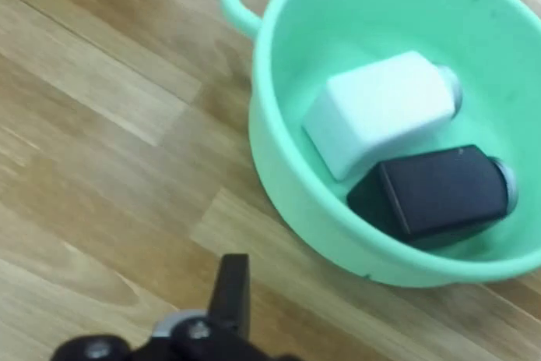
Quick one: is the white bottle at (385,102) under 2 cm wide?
No.

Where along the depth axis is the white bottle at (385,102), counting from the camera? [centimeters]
Approx. 24.1 cm.

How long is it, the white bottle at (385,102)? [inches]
Approx. 2.9 in.

